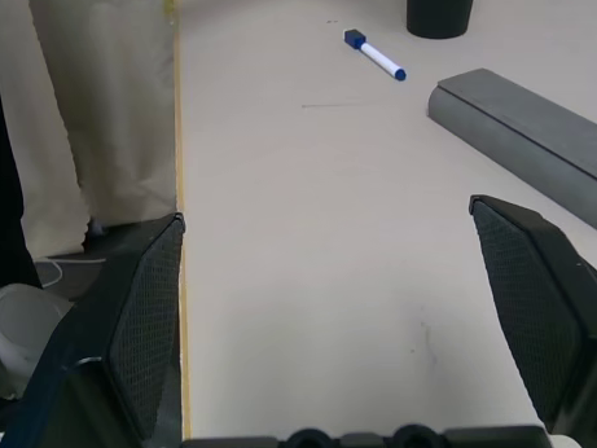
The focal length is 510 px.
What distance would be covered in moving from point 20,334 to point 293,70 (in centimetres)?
31.0

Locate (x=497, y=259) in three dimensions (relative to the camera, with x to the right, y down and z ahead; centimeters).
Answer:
(4.5, 0.8, 11.7)

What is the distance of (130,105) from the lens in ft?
3.938

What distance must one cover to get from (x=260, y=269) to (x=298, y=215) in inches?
1.89

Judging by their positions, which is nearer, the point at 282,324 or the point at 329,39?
the point at 282,324

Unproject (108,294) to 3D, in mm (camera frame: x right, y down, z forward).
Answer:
(-35, 13, 94)

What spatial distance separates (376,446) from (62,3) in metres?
1.191

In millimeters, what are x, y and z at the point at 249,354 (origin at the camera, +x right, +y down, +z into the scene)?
(-23, 60, 236)

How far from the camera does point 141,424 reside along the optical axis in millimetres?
93

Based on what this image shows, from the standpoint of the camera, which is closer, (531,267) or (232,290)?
(531,267)

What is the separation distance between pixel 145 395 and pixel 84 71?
1191 millimetres

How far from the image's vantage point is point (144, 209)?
139.3 cm

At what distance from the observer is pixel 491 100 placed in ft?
1.135

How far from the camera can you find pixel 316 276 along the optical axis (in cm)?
27.0

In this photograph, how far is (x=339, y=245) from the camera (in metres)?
0.287

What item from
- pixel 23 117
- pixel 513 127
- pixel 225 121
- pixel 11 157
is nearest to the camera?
pixel 513 127

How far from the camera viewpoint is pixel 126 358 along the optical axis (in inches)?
3.47

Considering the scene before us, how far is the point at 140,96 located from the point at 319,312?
1072mm

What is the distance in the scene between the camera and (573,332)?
8.4 centimetres

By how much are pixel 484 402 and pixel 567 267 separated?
13.9 centimetres

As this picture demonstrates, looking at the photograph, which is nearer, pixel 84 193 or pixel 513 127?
pixel 513 127

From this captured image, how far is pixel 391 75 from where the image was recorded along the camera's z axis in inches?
17.33

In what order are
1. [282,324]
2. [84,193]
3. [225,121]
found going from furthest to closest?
[84,193]
[225,121]
[282,324]
